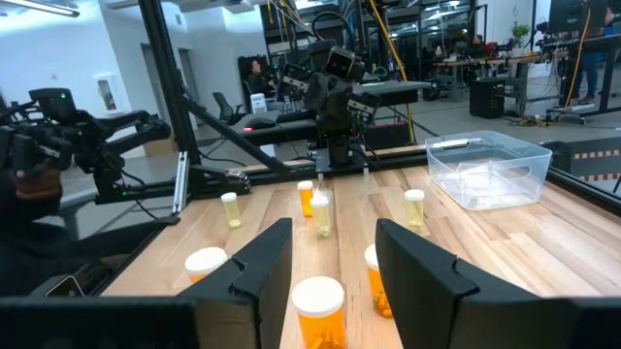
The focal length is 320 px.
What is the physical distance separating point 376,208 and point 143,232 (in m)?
0.44

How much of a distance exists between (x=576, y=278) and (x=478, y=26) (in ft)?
16.48

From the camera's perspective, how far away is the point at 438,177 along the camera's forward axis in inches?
23.33

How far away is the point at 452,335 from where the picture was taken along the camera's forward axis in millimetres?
61

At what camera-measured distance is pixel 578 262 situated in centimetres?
34.9

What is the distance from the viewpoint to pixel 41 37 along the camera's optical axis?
3.65 metres

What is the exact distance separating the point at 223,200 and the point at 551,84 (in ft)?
14.31

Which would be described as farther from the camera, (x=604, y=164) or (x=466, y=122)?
(x=466, y=122)

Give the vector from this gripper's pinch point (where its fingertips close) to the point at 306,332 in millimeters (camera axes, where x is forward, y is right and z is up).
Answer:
(154, -13, -113)

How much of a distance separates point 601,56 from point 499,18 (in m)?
1.32

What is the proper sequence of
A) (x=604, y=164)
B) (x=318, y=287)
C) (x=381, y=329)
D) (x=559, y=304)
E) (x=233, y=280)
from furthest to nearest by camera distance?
(x=604, y=164) → (x=381, y=329) → (x=318, y=287) → (x=233, y=280) → (x=559, y=304)

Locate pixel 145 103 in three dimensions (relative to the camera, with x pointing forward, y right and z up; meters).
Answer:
(4.456, -2.329, 1.030)

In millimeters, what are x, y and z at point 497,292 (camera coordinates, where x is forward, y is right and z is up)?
(59, 35, -22)

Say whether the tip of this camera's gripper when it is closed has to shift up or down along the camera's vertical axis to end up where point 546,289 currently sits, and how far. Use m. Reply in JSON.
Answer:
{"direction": "down", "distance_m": 0.098}

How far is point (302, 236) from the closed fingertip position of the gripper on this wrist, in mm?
398

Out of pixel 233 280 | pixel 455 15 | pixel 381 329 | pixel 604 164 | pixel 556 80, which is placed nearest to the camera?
pixel 233 280

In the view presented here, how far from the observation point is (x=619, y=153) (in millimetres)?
2509

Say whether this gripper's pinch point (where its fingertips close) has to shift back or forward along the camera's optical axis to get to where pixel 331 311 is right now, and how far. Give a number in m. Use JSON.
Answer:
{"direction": "forward", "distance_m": 0.141}

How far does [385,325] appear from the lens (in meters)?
0.30

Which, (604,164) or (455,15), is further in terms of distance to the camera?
(455,15)

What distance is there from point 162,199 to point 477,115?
4.22m

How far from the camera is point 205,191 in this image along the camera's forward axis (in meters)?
0.74

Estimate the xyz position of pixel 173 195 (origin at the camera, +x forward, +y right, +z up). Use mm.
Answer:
(747, -322, -47)

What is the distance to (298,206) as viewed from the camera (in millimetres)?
610

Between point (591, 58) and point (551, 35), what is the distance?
489mm

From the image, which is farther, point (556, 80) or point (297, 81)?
point (556, 80)

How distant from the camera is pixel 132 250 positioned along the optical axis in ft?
1.86
